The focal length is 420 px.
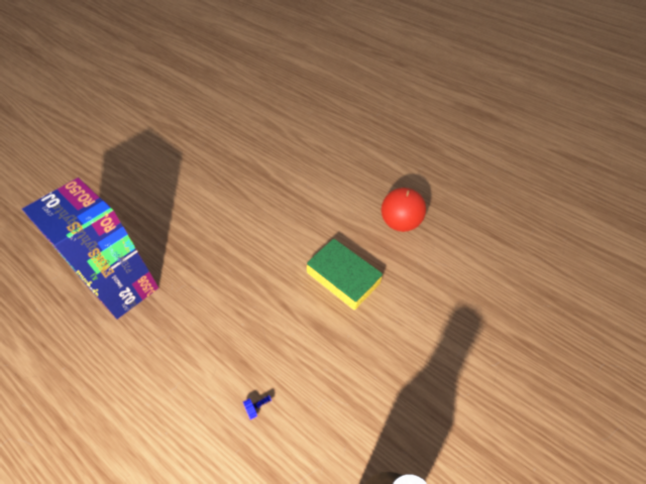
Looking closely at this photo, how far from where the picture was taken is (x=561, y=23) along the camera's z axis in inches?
45.72

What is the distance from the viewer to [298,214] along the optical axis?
0.734 meters

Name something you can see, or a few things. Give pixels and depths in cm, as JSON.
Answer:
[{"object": "box", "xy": [93, 245], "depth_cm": 50.1}, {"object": "bolt", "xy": [254, 405], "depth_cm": 52.6}, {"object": "sponge", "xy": [344, 273], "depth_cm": 63.0}]

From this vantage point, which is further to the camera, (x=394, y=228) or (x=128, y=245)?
(x=394, y=228)

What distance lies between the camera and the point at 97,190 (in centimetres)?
75.9

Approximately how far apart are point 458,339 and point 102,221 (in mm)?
493

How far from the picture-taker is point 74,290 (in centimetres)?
63.6

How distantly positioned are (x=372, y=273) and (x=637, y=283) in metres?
0.422

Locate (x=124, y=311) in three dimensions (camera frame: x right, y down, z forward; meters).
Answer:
(-0.288, 0.100, 0.610)

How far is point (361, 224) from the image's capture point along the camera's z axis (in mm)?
723

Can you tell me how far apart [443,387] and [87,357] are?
0.485m

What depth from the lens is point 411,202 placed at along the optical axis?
2.187 ft

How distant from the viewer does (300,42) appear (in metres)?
1.075

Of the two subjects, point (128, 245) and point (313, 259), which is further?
point (313, 259)

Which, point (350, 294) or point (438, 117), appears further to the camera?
point (438, 117)

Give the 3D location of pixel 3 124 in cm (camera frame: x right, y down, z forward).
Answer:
(-65.6, -24.1, 86.3)

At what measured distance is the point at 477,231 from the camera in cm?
71.9

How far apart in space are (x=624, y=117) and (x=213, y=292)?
936mm
